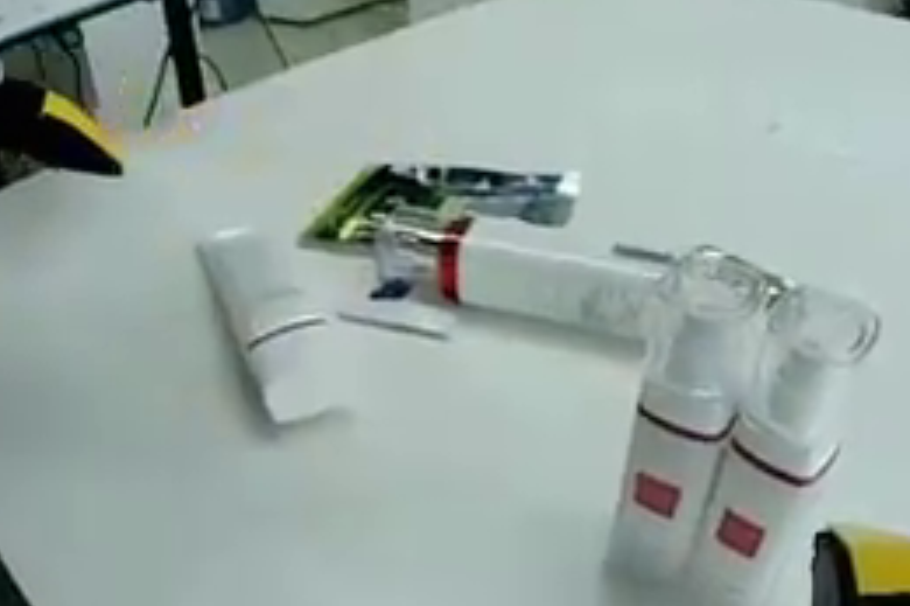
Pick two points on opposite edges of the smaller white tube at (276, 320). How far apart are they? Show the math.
Real span ≈ 4.0 cm
Edges: (237, 339), (313, 303)
Span in the image = √((313 − 237)² + (339 − 303)²) = 84 px
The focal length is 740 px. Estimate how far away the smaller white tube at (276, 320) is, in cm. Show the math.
Distance = focal length × real span / span in the image = 740 × 4.0 / 84 = 35.2 cm
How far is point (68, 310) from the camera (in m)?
0.424
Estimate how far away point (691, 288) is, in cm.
18.3
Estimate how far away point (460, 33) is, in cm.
86.9
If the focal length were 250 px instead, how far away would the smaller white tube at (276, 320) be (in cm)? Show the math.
Distance = focal length × real span / span in the image = 250 × 4.0 / 84 = 11.9 cm
